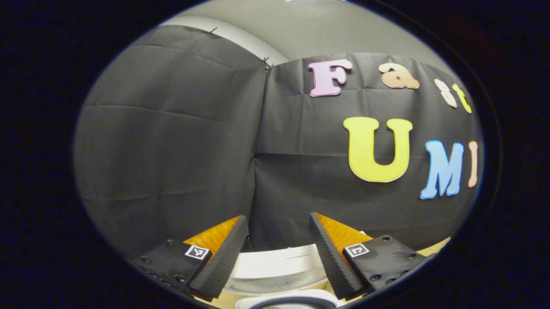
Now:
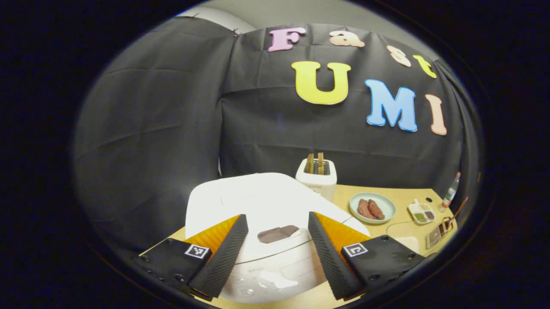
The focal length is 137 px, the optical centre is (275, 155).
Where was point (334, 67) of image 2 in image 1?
[394, 126]
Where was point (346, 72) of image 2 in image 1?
[407, 134]
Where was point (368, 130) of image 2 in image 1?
[419, 205]
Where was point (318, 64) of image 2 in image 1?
[376, 122]
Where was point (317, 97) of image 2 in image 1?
[374, 172]
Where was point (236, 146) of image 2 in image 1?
[270, 217]
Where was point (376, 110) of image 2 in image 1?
[431, 182]
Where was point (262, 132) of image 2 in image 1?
[303, 209]
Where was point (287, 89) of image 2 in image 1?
[337, 159]
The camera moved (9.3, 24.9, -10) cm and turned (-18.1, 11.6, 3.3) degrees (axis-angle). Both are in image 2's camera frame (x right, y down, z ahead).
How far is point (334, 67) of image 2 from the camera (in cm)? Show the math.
In image 1: (394, 126)
Lens distortion: too large to triangulate
Depth ≈ 58.0 cm
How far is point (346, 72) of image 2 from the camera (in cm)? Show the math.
In image 1: (407, 134)
Lens distortion: too large to triangulate
Depth ≈ 56.5 cm
